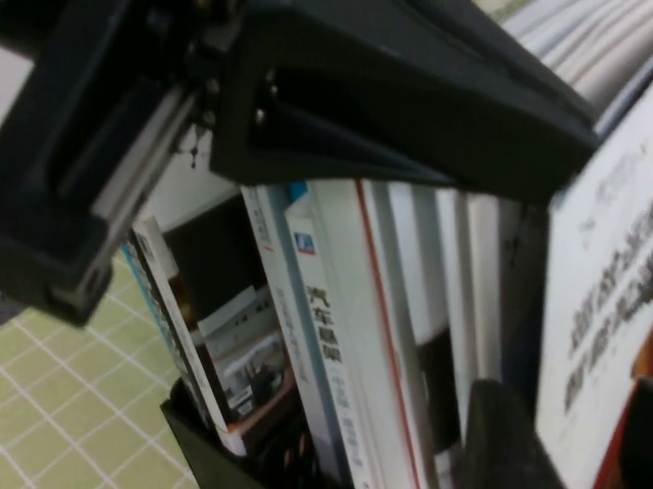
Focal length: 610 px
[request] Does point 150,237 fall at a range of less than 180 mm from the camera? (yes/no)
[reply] no
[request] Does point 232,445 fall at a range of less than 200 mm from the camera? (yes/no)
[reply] no
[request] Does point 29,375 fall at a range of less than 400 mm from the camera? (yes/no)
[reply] no
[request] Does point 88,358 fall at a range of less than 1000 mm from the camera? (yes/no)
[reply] yes
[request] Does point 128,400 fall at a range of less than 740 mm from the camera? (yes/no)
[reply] yes
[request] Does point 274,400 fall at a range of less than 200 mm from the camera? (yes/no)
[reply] no
